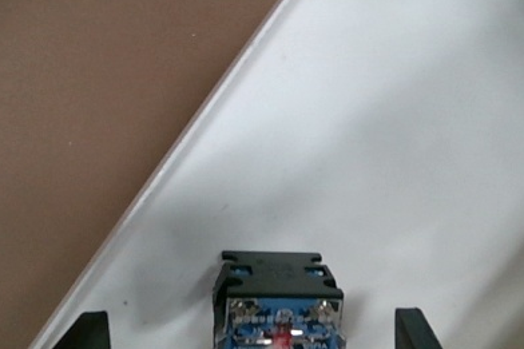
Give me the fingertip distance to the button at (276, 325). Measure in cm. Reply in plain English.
The button at (276, 325) is located 2.1 cm from the end effector's fingertips.

